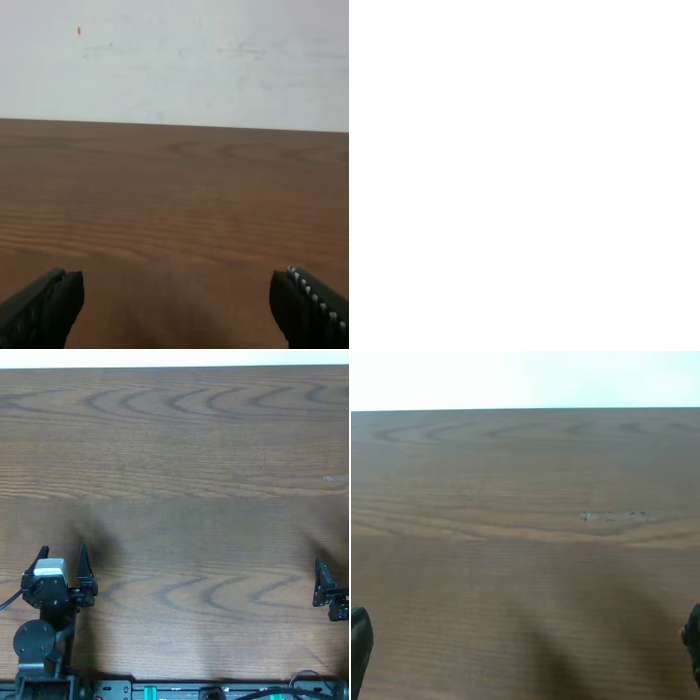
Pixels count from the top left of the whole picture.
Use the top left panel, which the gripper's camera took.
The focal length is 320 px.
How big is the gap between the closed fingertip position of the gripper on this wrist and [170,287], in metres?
0.209

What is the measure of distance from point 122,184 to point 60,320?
0.351 meters

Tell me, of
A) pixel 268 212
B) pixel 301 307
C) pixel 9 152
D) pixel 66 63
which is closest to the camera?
pixel 301 307

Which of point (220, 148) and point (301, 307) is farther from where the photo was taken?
point (220, 148)

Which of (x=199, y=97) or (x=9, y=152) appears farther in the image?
(x=199, y=97)

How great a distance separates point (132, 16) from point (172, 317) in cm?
46.7

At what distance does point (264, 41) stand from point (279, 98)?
10.5cm

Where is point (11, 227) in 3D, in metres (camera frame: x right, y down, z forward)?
(-0.186, 0.060, 0.358)

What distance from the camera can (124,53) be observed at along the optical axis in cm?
55.3

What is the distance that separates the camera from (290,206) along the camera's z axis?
40.1 centimetres

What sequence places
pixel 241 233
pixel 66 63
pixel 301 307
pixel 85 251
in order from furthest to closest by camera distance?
pixel 66 63 > pixel 241 233 > pixel 85 251 > pixel 301 307

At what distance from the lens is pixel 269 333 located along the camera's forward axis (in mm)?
255

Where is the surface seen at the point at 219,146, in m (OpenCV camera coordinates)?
(0.078, -0.049, 0.543)

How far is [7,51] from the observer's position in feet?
1.849

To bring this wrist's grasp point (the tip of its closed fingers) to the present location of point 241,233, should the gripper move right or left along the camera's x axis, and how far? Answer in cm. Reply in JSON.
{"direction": "right", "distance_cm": 7.7}

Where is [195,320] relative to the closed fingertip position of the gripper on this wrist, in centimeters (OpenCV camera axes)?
(1.8, 8.9, 17.0)

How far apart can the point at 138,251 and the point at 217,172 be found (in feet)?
0.634

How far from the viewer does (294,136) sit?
0.585 metres

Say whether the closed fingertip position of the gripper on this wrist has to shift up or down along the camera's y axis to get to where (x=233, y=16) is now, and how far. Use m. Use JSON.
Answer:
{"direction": "up", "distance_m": 0.293}

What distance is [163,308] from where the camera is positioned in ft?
0.896

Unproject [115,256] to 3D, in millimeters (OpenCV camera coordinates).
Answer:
(-60, 84, 324)

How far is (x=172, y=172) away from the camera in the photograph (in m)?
0.468

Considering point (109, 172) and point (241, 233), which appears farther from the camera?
point (109, 172)

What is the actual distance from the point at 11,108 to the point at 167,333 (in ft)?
1.799

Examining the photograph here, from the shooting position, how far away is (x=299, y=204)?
408mm

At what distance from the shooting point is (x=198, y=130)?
0.598m

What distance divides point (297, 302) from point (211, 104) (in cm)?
53.6
